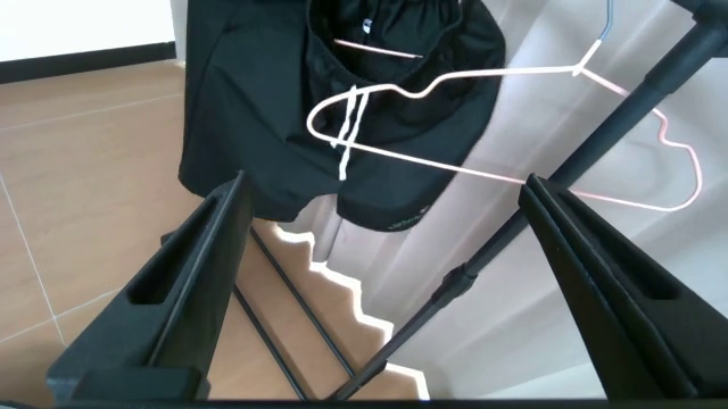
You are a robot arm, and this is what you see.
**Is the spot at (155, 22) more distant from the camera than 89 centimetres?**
yes

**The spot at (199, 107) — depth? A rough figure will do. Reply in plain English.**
Maybe 52 centimetres.

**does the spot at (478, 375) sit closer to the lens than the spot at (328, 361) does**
yes

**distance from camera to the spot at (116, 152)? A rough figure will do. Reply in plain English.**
Roughly 144 centimetres.

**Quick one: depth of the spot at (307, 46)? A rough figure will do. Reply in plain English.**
47 centimetres.

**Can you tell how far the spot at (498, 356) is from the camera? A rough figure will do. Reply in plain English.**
It's roughly 92 centimetres from the lens.

